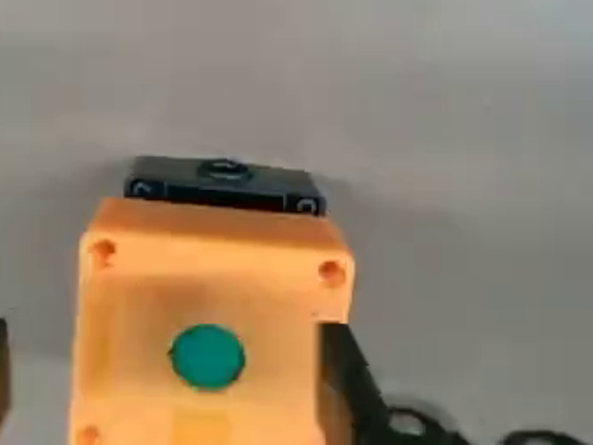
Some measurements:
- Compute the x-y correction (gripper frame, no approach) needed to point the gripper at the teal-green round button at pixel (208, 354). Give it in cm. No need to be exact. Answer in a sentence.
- Go 1 centimeter to the right and 2 centimeters down.
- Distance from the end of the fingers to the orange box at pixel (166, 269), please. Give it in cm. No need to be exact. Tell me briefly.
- Approximately 4 centimeters.
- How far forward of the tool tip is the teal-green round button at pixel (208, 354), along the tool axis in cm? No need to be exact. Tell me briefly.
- 4 centimeters from the fingertips.
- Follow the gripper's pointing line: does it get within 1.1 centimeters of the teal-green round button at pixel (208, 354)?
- no
